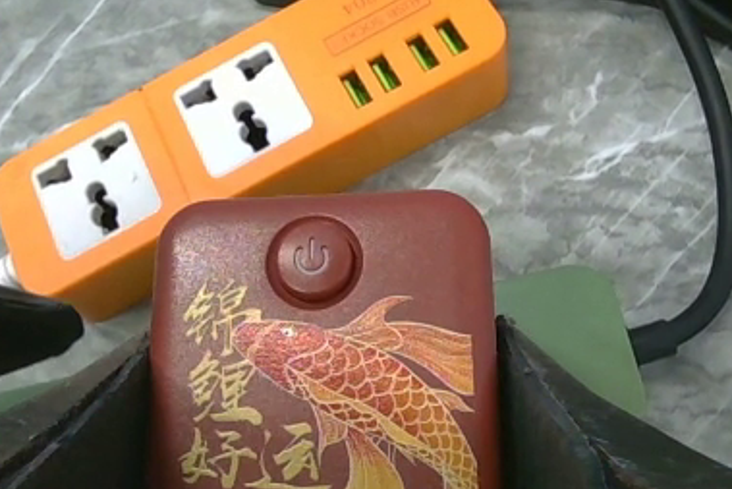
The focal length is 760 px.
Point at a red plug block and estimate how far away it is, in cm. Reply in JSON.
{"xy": [323, 354], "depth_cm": 11.9}
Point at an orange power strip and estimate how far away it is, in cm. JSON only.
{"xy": [362, 74], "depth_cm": 22.0}
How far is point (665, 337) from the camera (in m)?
0.202
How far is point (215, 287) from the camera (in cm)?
12.4
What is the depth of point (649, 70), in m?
0.237
